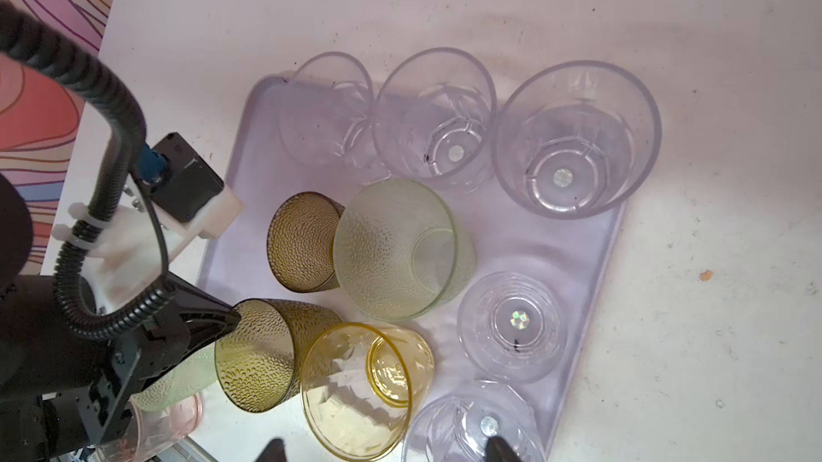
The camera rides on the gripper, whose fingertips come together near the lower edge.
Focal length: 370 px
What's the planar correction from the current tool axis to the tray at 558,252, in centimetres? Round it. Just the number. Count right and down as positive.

(14, 4)

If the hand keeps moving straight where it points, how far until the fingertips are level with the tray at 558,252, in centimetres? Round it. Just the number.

19

